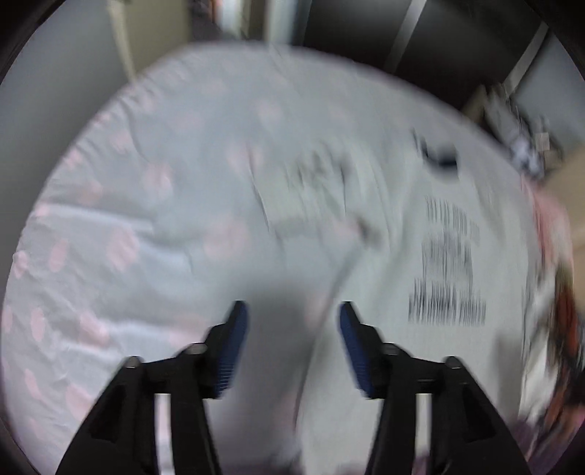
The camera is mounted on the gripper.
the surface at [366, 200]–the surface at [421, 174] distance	15.0 centimetres.
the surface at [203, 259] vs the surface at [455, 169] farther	The surface at [455, 169].
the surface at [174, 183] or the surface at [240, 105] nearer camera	The surface at [174, 183].
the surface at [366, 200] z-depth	31.7 centimetres.
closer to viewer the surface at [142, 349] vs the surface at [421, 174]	The surface at [142, 349].
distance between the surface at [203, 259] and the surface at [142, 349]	14.8 centimetres.
